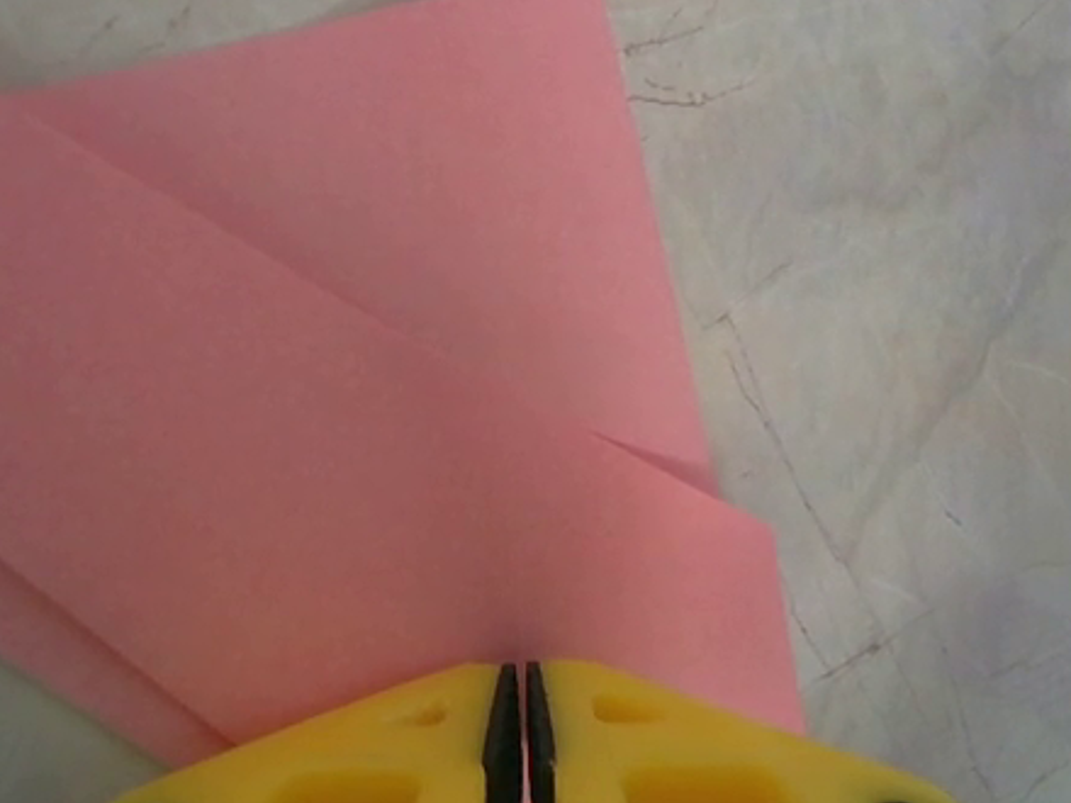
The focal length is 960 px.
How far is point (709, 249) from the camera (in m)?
0.10
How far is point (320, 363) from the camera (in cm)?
7.4
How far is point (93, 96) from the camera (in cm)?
6.5
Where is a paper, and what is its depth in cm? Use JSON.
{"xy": [137, 368], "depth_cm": 6.7}
